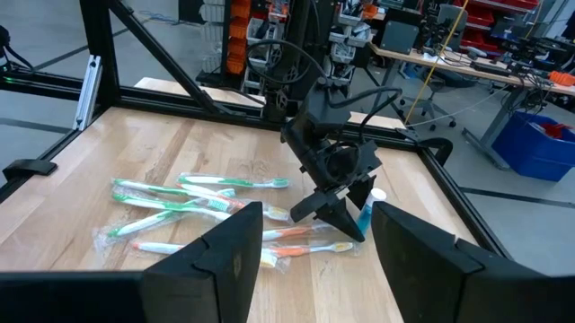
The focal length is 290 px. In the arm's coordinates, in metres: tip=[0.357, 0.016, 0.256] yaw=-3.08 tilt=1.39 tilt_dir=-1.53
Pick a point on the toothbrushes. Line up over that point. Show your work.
Toothbrushes: at (188, 207)
Where the gripper would land: below the image
Gap right in the image ≈ -0.127 m
Gap up in the image ≈ 0.247 m
Image right, in the arm's axes = (cos(yaw), sin(yaw)) = (cos(-3.08), sin(-3.08)) = (-0.998, -0.062)
Image up, in the arm's axes = (-sin(yaw), cos(yaw)) = (0.062, -0.998)
Move = gap right × image right + gap up × image up = -0.127 × (-0.998, -0.062) + 0.247 × (0.062, -0.998) = (0.142, -0.239) m
Target = tip + move = (0.357, 0.016) + (0.142, -0.239) = (0.499, -0.223) m
Distance to move = √(0.142² + (-0.239)²) = 0.278 m
Lined up before moving (within 0.02 m)? 0.278 ≥ 0.02, so no
